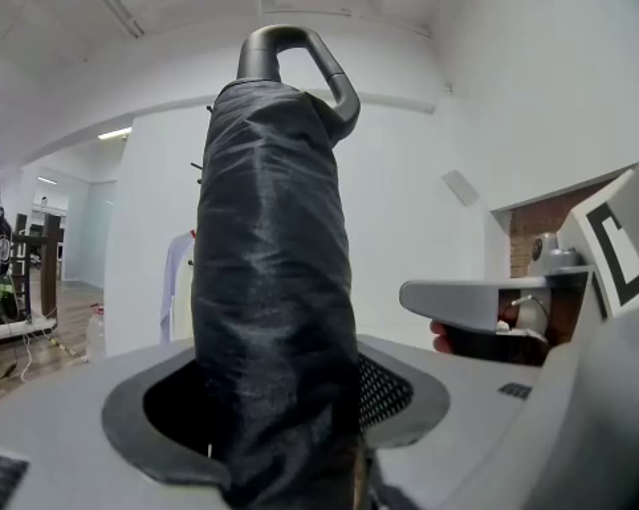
Operator: How far from the camera would you say the point at [267, 215] is? [m]
Robot: 0.062
Operator: In this picture, how far from the camera is the point at [436, 141]? [m]
Robot: 1.157
Operator: As seen in the photo, which lies farther from the camera: the point at [402, 118] or the point at [243, 100]?
Robot: point at [402, 118]
Operator: Depth of the point at [121, 251] from the viewer? [m]
Robot: 1.017
Operator: Find the distance between the point at [118, 237] and the camera. [m]
Robot: 1.013
Operator: Need depth of the point at [377, 231] from the camera. [m]
Robot: 1.126
